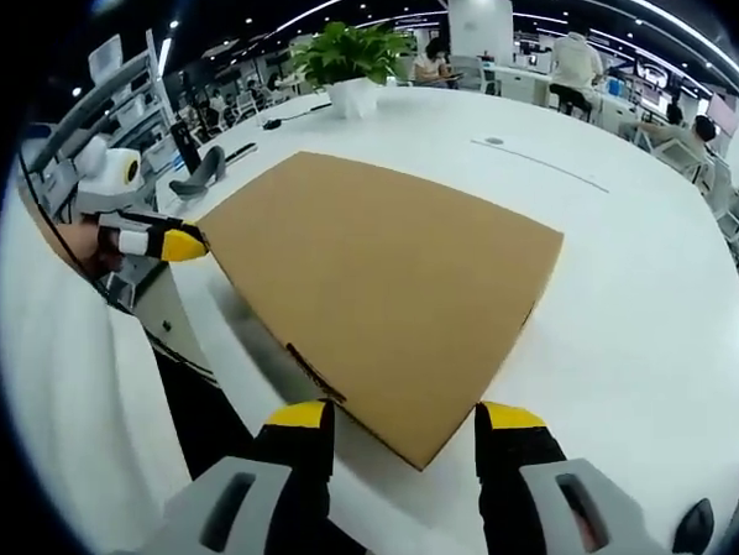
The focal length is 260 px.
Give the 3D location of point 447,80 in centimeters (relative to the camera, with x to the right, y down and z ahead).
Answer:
(80.0, -219.0, 217.4)

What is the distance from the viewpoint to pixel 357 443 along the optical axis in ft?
0.54

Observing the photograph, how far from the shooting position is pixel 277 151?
605 mm

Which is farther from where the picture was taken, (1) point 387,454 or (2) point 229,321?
(2) point 229,321

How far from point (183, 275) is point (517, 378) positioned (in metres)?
0.46

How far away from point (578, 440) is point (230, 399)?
0.30 metres

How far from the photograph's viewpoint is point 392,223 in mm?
154

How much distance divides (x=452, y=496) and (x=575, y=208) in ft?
1.26

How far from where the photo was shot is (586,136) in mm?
474

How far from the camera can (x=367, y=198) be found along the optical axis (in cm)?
17.6

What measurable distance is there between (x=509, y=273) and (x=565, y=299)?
14.8cm

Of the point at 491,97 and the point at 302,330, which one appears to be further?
the point at 491,97

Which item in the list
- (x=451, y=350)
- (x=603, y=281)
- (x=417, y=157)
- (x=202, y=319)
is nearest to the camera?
(x=451, y=350)

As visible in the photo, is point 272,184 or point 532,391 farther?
point 272,184

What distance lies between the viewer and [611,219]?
25.5 cm

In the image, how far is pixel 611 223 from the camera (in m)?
0.25

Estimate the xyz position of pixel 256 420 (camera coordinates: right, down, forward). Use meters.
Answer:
(-0.101, 0.122, 0.186)

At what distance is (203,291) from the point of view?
0.31m

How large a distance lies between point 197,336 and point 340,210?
0.24 meters

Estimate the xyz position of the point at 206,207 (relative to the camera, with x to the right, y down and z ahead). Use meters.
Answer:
(-0.365, -0.158, 0.484)

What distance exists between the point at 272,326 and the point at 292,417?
50mm

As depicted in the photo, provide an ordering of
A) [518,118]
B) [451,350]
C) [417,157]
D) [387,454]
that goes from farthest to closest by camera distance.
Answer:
[518,118]
[417,157]
[387,454]
[451,350]

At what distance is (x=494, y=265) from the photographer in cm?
12.1
